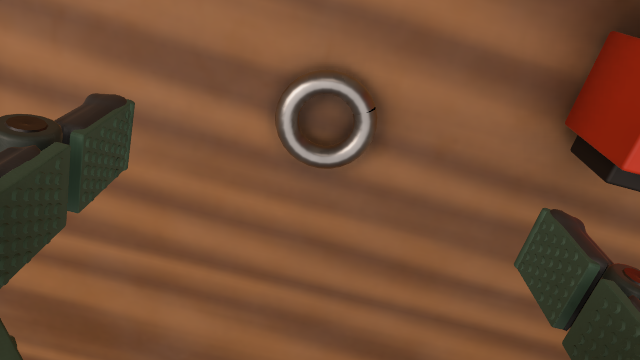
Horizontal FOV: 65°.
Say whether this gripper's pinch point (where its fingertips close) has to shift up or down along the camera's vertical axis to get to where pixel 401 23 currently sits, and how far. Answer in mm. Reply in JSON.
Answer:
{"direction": "up", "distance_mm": 88}

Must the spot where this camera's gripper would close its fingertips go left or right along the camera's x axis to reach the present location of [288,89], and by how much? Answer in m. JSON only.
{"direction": "left", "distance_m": 0.023}

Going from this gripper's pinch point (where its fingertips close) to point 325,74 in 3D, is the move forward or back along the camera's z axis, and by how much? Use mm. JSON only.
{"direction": "forward", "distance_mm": 108}

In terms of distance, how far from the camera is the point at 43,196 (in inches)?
4.58

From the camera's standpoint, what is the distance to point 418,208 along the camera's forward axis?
0.324 meters

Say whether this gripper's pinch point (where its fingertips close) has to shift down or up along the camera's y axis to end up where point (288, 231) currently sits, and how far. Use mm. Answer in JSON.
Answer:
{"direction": "down", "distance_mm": 32}

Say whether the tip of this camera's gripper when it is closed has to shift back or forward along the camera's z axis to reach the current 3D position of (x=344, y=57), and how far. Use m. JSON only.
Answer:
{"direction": "forward", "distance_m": 0.115}

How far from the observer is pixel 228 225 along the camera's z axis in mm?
334

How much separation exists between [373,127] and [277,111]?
56 mm

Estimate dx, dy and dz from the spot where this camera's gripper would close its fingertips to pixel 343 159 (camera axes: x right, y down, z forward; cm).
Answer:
(0.9, -1.4, 12.6)

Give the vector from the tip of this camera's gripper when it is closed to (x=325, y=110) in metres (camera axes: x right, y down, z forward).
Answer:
(-0.002, -0.044, 0.128)

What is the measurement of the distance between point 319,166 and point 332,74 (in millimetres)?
55

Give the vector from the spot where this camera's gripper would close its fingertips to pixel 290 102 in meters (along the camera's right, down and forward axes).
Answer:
(-0.022, -0.046, 0.113)

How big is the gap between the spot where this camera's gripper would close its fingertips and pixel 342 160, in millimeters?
128

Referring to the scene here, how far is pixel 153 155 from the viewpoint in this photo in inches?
12.39

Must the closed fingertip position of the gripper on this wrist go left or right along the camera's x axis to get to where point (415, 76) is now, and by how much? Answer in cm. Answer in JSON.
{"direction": "right", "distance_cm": 4.9}

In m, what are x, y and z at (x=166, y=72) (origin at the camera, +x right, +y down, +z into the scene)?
(-0.089, -0.062, 0.292)

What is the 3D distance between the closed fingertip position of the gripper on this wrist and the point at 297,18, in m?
0.141

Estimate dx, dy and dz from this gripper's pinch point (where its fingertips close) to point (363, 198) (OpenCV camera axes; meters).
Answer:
(0.023, 0.009, 0.152)
